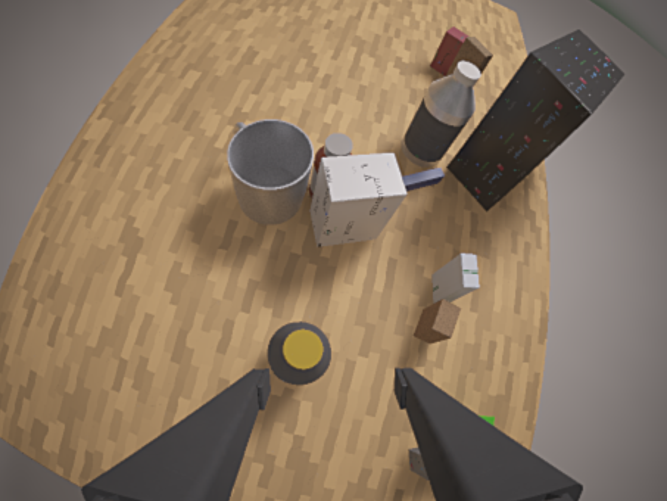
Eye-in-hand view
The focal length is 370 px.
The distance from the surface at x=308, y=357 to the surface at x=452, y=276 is 0.21 m.
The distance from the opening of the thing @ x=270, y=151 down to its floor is 0.09 m.
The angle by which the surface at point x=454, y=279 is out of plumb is 0 degrees.
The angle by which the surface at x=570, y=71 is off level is 0 degrees.
